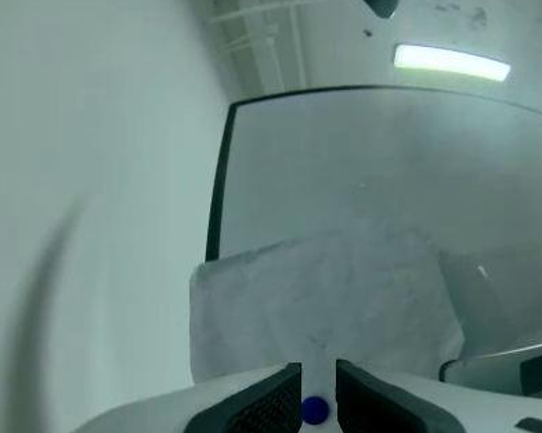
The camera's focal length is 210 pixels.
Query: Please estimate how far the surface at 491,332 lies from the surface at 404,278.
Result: 0.142 metres.
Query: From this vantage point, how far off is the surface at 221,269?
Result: 0.252 metres.
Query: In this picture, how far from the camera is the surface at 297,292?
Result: 0.217 metres.
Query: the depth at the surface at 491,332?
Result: 0.136 metres.
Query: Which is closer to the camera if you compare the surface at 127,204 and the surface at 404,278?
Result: The surface at 404,278.
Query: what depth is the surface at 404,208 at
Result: 0.259 metres.
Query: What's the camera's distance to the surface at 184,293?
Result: 0.513 metres.
